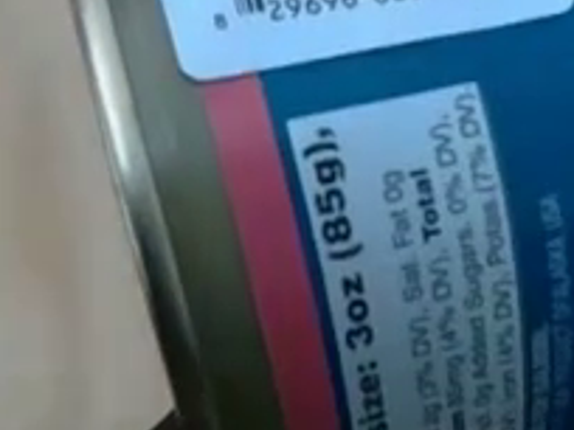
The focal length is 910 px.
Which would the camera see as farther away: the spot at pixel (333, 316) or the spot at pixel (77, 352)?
the spot at pixel (77, 352)
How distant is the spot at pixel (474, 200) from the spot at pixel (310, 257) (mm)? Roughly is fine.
13 millimeters
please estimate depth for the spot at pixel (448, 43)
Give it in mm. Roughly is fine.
70 millimeters
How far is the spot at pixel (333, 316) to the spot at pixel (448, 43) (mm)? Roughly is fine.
23 millimeters
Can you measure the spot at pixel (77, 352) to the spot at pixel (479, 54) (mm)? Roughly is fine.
133 millimeters
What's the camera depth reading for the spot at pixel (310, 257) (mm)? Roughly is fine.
67 millimeters
